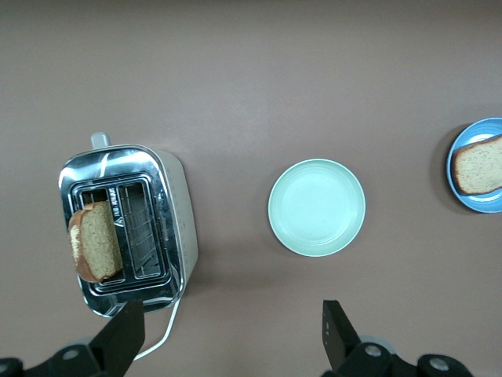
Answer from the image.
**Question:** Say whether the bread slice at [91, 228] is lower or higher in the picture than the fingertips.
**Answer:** Higher

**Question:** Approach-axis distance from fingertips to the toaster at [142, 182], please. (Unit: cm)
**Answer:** 27.0cm

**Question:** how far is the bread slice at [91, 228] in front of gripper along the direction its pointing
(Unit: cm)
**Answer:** 24.5cm

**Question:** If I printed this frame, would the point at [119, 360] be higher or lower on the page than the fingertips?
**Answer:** Lower

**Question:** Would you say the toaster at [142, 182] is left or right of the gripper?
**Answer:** Left

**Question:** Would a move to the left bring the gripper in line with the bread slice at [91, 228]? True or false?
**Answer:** True

